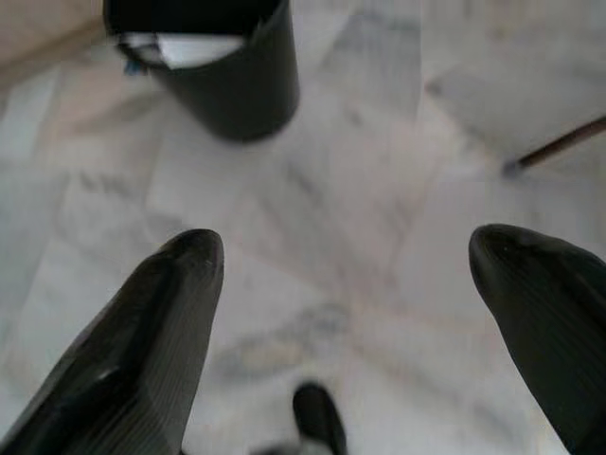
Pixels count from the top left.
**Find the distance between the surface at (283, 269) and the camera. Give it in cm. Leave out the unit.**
69.6

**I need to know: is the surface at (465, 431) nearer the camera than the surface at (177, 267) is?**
no

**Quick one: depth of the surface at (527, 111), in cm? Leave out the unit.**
78.6

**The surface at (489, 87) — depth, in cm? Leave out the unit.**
79.2

